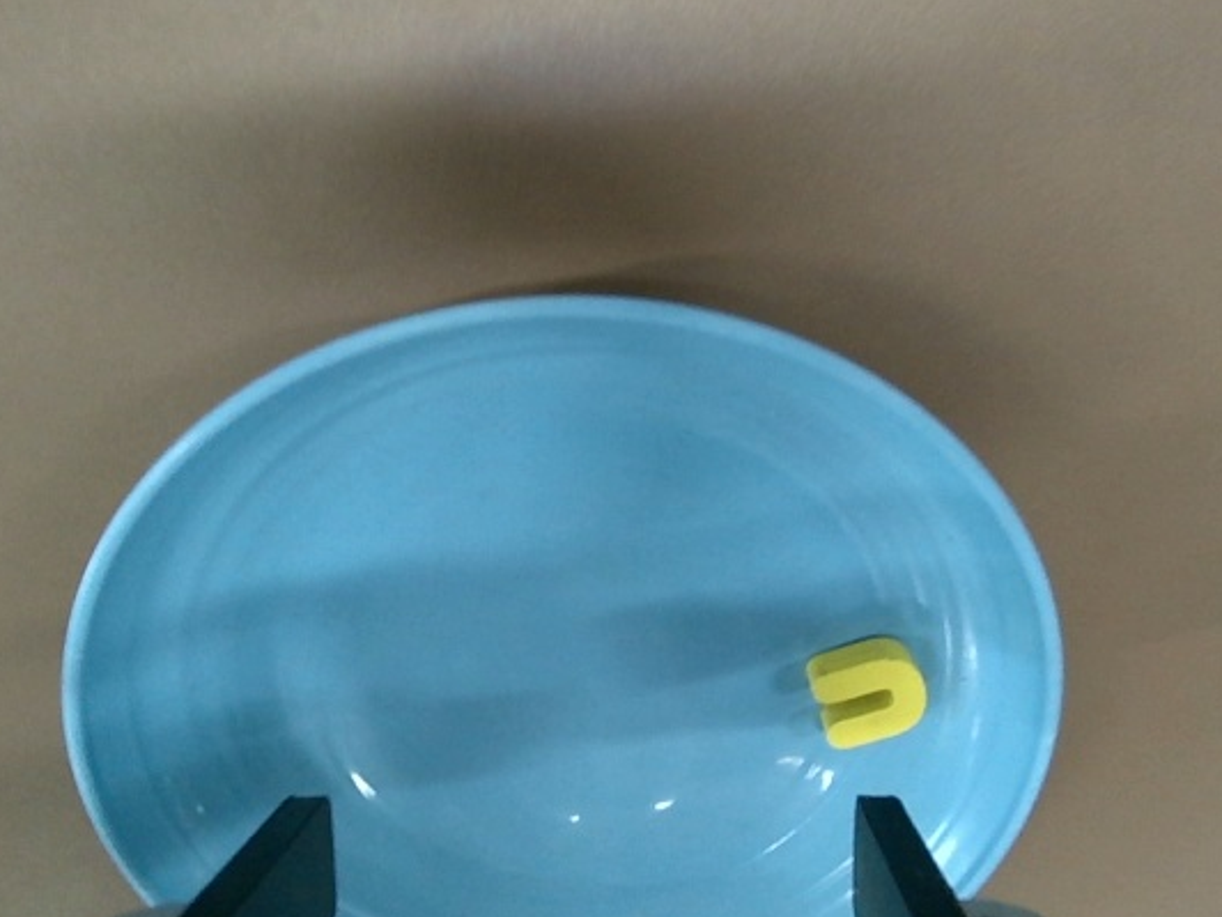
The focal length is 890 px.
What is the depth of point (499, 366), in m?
0.160
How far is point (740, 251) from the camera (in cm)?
16.3
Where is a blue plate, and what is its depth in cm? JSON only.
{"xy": [483, 561], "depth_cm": 18.4}
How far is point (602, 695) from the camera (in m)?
0.202
